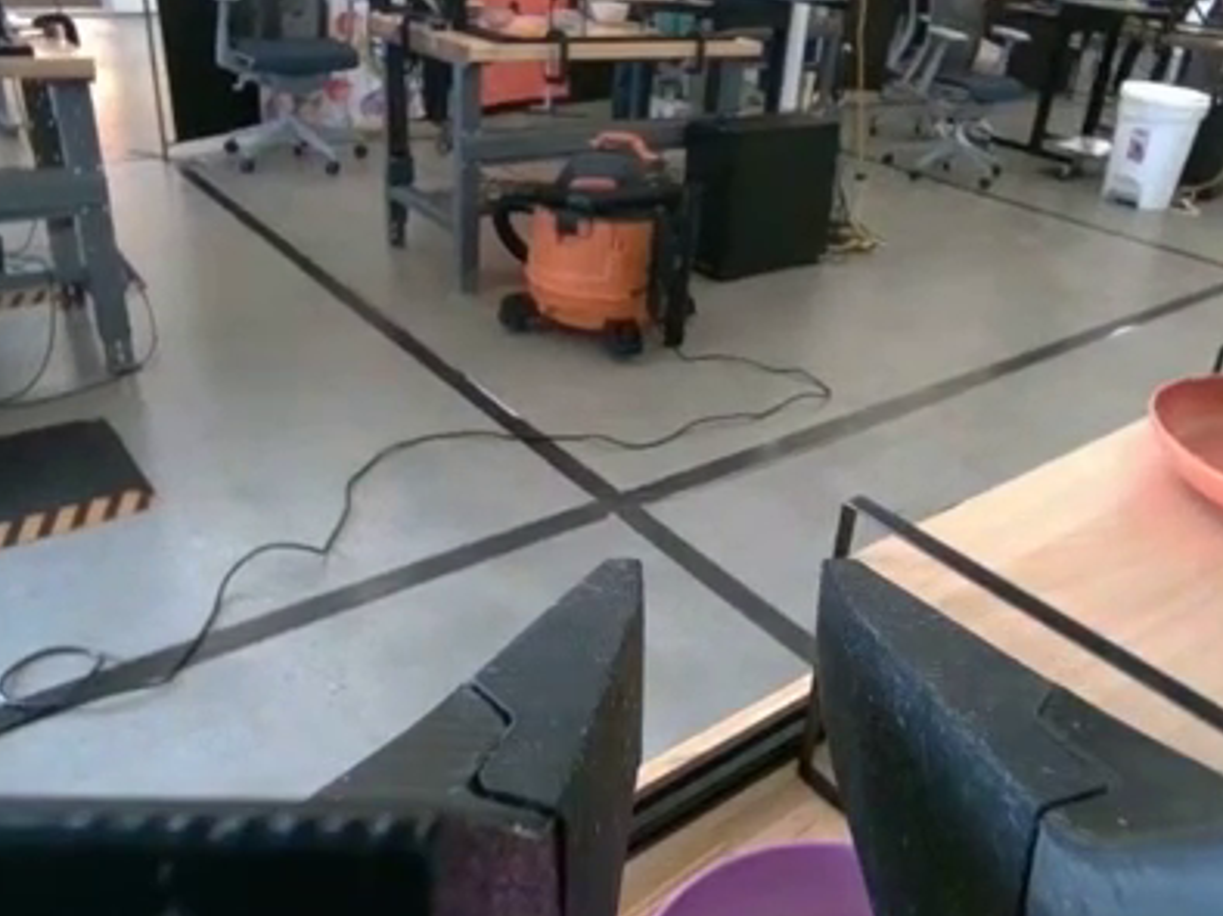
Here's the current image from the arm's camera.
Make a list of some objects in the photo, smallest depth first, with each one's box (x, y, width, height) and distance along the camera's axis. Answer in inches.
- orange vacuum cleaner: [490, 134, 205, 223], 127.1 in
- black box: [686, 115, 152, 164], 155.9 in
- white bucket: [1102, 81, 109, 130], 202.9 in

